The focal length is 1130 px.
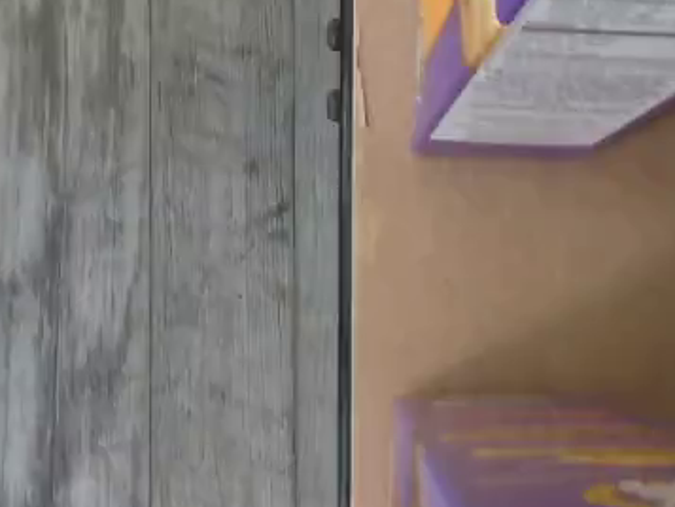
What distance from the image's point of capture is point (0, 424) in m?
0.37

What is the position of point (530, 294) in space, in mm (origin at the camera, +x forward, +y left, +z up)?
(307, -52, -11)

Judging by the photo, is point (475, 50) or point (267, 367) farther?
point (267, 367)

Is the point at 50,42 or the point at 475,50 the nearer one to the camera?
the point at 475,50

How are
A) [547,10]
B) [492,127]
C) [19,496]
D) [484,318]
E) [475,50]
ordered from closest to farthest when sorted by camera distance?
[547,10] → [475,50] → [492,127] → [484,318] → [19,496]

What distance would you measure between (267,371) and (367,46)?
0.12 metres

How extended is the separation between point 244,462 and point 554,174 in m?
0.14

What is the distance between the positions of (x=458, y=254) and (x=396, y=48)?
0.191ft

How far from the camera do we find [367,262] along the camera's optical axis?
0.31m

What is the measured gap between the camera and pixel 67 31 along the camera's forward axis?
0.38 metres

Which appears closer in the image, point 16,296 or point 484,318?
point 484,318

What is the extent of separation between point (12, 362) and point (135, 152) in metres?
0.08

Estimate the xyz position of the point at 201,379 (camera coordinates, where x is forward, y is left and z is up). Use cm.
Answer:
(37.1, 4.4, -4.1)

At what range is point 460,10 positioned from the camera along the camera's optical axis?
21.7cm

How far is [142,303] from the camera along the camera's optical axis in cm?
37.1

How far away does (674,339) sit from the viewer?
0.31 m

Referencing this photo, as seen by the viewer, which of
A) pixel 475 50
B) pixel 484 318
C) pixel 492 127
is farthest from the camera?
pixel 484 318

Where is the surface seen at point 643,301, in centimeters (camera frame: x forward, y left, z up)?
(30.7, -8.3, -1.3)

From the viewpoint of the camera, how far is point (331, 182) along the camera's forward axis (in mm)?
377

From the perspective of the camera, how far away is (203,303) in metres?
0.37

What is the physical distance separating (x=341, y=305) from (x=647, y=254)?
0.08 meters

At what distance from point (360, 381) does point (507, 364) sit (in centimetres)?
4.0

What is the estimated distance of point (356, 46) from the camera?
1.024ft
